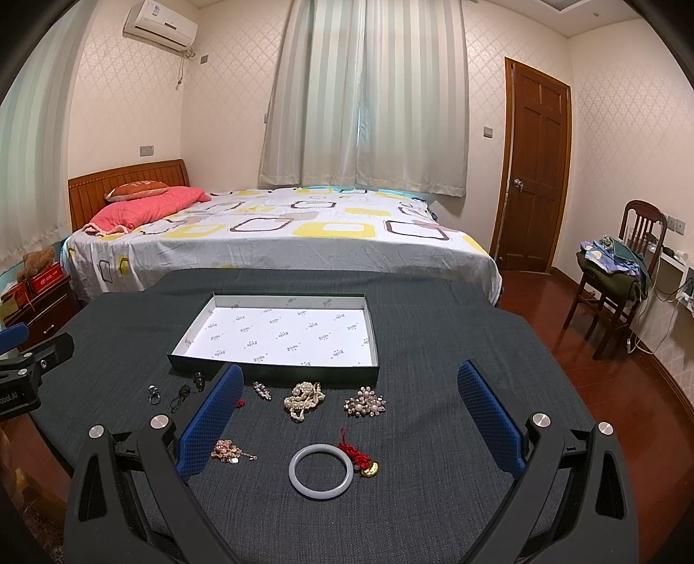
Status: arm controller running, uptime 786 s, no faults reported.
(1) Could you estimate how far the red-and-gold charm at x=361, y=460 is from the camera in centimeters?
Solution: ~24.7 centimeters
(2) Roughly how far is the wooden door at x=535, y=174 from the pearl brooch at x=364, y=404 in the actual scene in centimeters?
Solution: ~253.0 centimeters
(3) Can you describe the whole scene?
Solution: A dark cloth-covered table stands in a bedroom, with an open box and several pieces of jewellery laid out on it. Behind it is a bed with a patterned cover, with pale curtains, a wooden door and a chair further back. Gripper jaws with blue pads reach in from the bottom of the view.
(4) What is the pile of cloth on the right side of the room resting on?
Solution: A wooden chair
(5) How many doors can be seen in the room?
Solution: One
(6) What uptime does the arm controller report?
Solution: The arm controller reports an uptime of 786 s.
